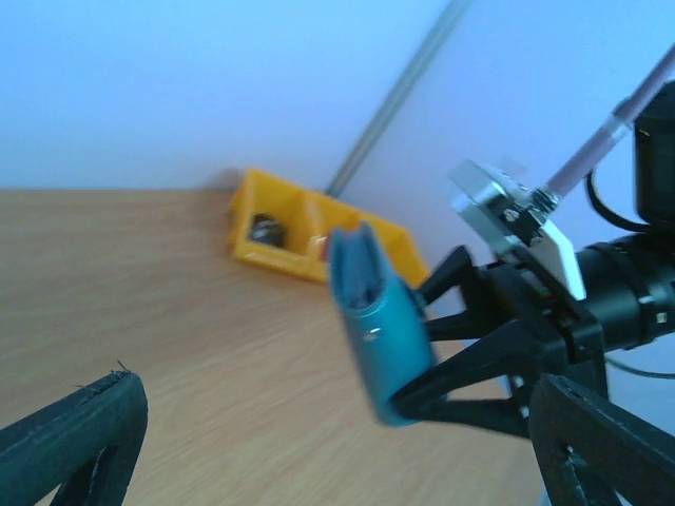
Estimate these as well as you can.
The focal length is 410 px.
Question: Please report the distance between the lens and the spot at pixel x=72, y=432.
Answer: 0.070 metres

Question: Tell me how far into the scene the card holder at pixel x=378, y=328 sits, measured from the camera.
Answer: 0.194 metres

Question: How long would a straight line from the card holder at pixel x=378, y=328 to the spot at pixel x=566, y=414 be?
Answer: 0.118 metres

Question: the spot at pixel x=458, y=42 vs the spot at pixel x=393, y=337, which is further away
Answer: the spot at pixel x=458, y=42

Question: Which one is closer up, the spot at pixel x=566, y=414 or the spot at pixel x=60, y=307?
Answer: the spot at pixel x=566, y=414

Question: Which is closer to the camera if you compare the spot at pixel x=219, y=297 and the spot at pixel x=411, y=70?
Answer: the spot at pixel x=219, y=297

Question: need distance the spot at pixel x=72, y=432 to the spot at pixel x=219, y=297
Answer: 0.500 metres

